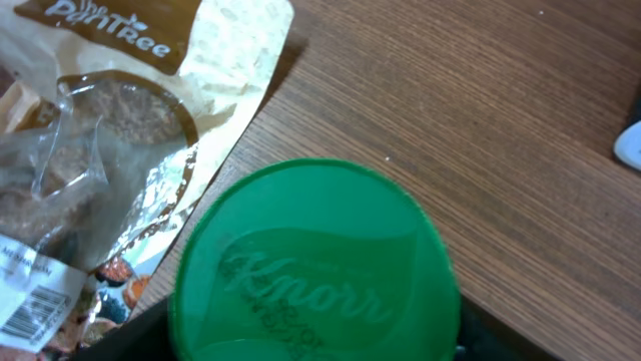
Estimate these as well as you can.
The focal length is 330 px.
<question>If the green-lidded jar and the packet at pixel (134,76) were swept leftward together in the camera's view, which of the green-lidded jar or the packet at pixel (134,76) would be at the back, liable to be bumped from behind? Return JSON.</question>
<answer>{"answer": "the green-lidded jar"}</answer>
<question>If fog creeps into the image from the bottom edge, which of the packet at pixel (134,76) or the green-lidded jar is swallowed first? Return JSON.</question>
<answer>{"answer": "the green-lidded jar"}</answer>
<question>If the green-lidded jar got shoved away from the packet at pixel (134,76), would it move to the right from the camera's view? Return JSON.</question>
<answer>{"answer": "yes"}</answer>
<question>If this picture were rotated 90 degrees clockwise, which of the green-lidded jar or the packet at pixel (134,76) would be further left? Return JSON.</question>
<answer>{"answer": "the green-lidded jar"}</answer>
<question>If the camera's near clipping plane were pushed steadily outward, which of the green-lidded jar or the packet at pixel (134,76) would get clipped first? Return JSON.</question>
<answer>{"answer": "the green-lidded jar"}</answer>
